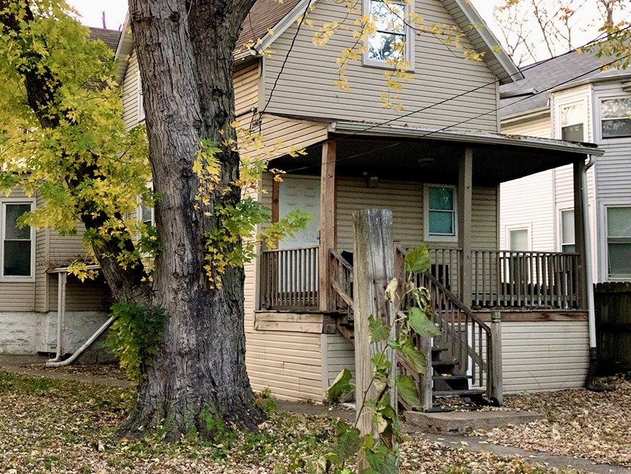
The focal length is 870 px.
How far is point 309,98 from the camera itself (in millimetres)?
15051

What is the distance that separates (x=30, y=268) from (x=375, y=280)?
18.0 meters

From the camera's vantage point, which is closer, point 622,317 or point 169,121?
point 169,121

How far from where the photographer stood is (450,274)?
14429mm

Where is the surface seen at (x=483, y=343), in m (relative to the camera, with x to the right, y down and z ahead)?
(2.62, 1.68, 14.27)

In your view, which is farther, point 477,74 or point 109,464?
point 477,74

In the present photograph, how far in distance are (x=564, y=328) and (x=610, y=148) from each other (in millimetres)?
7347

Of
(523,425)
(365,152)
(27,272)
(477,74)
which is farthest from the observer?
(27,272)

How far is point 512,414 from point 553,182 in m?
11.6

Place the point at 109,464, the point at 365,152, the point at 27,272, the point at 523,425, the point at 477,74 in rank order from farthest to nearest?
the point at 27,272 > the point at 477,74 > the point at 365,152 > the point at 523,425 > the point at 109,464

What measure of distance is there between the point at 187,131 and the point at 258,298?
607 cm

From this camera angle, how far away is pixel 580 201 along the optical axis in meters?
14.6

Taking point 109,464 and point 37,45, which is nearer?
point 109,464

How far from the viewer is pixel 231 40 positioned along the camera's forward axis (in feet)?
30.5

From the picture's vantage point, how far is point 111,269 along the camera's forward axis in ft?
31.4

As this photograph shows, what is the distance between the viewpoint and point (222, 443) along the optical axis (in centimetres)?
854

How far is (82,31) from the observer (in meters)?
10.7

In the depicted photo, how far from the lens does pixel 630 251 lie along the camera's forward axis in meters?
21.0

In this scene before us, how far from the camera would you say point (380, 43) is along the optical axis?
16.1 meters

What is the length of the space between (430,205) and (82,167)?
8755mm

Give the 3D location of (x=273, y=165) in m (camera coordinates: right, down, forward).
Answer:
(-0.73, -1.22, 14.94)

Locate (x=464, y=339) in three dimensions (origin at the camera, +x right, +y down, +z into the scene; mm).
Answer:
(2025, 1402, 12397)

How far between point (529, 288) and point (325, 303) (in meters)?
3.89
